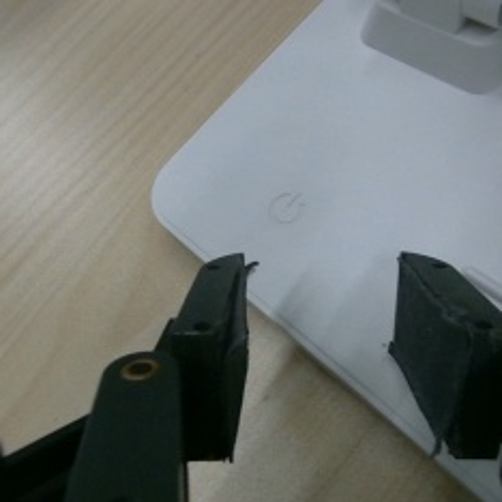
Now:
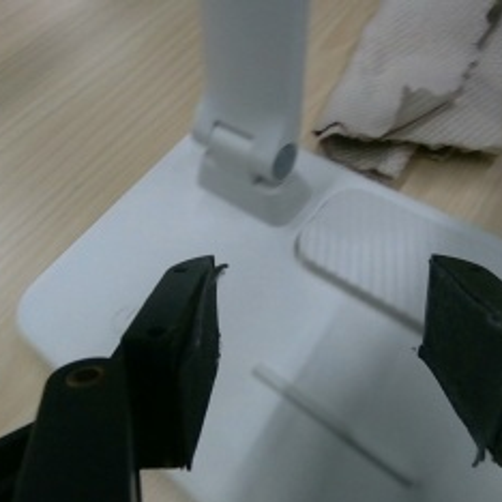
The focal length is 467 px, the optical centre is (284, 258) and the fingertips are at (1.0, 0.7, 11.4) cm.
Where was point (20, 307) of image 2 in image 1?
[155, 191]
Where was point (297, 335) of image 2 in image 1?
out of view
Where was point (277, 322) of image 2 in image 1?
[491, 216]
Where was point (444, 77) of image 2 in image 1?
out of view
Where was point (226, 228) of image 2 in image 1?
[406, 98]
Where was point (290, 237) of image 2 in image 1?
[501, 106]
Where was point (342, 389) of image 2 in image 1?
out of view
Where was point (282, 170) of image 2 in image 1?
out of view
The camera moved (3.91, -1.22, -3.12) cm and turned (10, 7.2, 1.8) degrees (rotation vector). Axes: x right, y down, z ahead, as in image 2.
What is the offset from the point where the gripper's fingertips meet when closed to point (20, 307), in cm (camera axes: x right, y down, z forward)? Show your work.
In image 1: (155, 191)
Lens distortion: small
Corrected for the turn = (155, 191) rotated by (-10, -7.2, -1.8) degrees = (90, 277)
Disparity in x = 90 − 20 = 70 px
Pixels from centre = 90 − 284 = -194 px
Depth = (focal length × move right − pixels from centre × move ahead) / disparity = (467 × 3.91 − (-194) × (-3.12)) / 70 = (1825.97 − 605.28) / 70 = 1220.69 / 70 = 17.4 cm
Right of the camera = (x − centre x) × depth / focal length = (20 − 284) × 17.4 / 467 = -9.8 cm
Down from the camera = (y − centre y) × depth / focal length = (307 − 258) × 17.4 / 467 = 1.8 cm
From the fingertips = (right, down, depth) − fingertips = (-9.8, 1.8, 17.4) − (1.0, 0.7, 11.4) = (-10.8, 1.1, 6.0) cm
Between the fingers? no
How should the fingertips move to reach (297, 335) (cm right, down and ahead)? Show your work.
In image 1: out of view, so can't triangulate
Estimated depth ≈ 15.0 cm
Right of the camera = (x − centre x) × depth / focal length = (297 − 284) × 15.0 / 467 = 0.4 cm
Down from the camera = (y − centre y) × depth / focal length = (335 − 258) × 15.0 / 467 = 2.5 cm
From the fingertips = (right, down, depth) − fingertips = (0.4, 2.5, 15.0) − (1.0, 0.7, 11.4) = (-0.6, 1.8, 3.6) cm
Between the fingers? no
